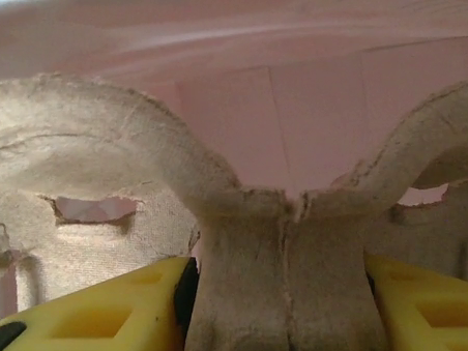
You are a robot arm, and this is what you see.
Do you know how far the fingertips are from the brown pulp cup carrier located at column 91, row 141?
roughly 5.0 cm
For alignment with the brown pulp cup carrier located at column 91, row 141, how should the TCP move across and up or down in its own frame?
left: 3.8 cm, up: 3.2 cm
